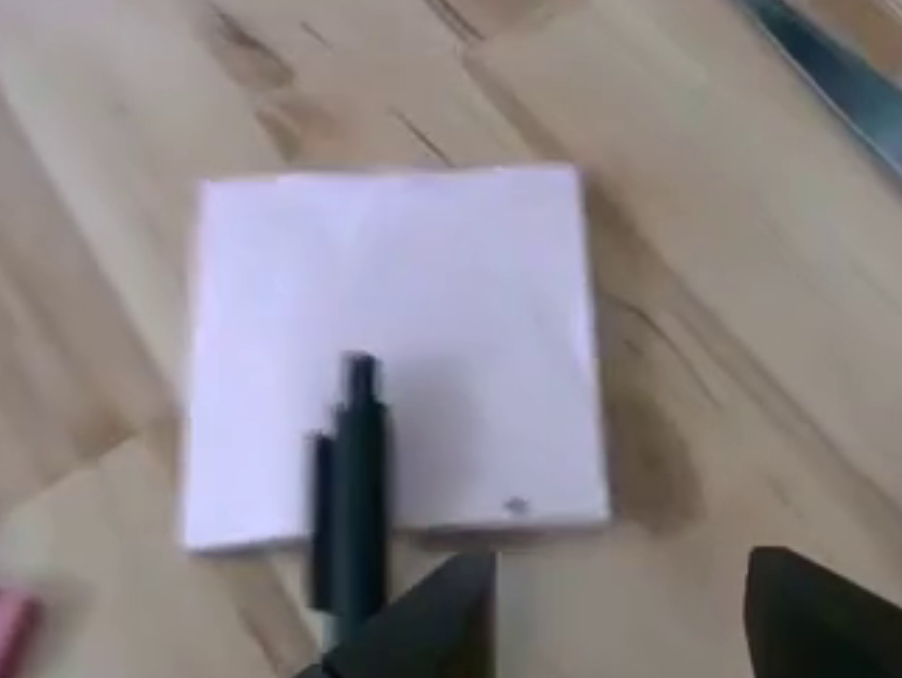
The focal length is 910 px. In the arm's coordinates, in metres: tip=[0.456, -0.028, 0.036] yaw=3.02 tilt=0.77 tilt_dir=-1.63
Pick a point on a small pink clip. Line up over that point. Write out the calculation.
Small pink clip: at (1, 614)
Spot straight below the gripper: (631, 666)
Offset right in the picture ~ -0.109 m
Offset up in the picture ~ 0.008 m
Picture right, in the arm's axes = (cos(yaw), sin(yaw)) = (cos(3.02), sin(3.02)) = (-0.993, 0.121)
Picture up, in the arm's axes = (-sin(yaw), cos(yaw)) = (-0.121, -0.993)
Move = offset right * picture right + offset up * picture up = -0.109 * (-0.993, 0.121) + 0.008 * (-0.121, -0.993) = (0.107, -0.021) m
Target = tip + move = (0.456, -0.028) + (0.107, -0.021) = (0.563, -0.049) m
Length of the move = sqrt(0.107**2 + (-0.021)**2) = 0.109 m
Lined up before moving (within 0.02 m)? 0.109 >= 0.02, so no
